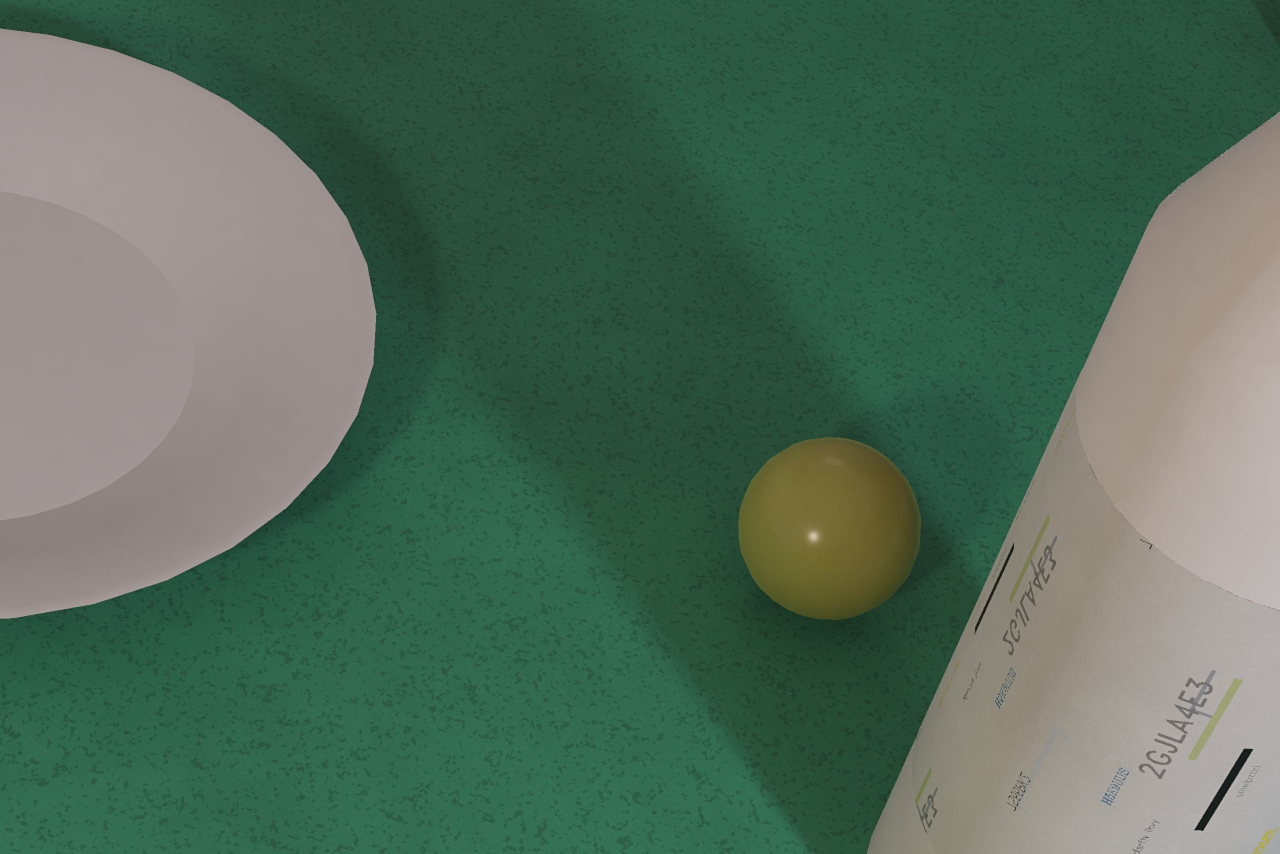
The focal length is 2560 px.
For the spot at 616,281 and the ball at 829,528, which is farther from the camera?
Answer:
spot at 616,281
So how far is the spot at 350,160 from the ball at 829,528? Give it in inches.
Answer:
7.4
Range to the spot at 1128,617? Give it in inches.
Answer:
17.6
